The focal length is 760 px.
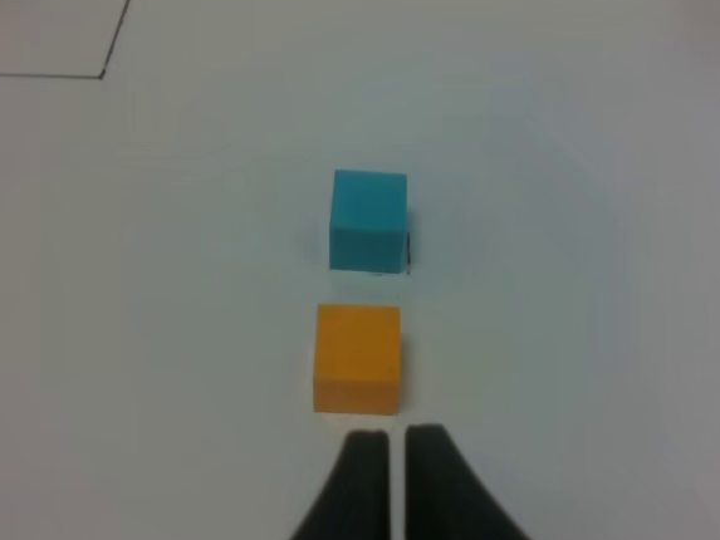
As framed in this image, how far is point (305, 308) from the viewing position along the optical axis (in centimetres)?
41.6

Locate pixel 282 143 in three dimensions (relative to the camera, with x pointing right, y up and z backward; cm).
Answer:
(-4.9, 8.0, -48.7)

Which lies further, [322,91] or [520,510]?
[322,91]

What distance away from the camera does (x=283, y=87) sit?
0.518 m

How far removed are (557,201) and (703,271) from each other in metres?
0.091

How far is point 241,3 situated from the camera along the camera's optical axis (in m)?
0.570

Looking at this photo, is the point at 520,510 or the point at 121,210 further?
the point at 121,210

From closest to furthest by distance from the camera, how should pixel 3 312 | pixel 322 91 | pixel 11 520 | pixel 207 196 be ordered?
pixel 11 520 → pixel 3 312 → pixel 207 196 → pixel 322 91

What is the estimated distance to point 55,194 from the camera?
0.454m

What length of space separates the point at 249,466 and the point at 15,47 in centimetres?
34.8

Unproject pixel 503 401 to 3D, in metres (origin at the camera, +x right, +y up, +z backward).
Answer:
(0.072, -0.066, -0.387)

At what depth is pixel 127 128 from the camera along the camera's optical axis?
489 millimetres

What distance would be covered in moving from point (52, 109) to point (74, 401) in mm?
212

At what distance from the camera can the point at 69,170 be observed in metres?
0.466

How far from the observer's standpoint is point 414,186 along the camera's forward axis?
18.51 inches

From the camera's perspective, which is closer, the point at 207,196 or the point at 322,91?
the point at 207,196

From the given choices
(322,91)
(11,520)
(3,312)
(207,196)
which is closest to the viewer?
(11,520)

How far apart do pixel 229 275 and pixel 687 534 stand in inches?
10.33

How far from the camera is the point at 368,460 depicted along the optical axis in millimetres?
103

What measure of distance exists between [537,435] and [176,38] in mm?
366

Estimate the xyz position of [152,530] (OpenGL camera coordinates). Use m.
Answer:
(-0.092, -0.116, -0.343)

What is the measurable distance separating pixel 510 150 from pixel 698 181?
4.58 inches

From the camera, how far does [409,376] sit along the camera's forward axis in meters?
0.393
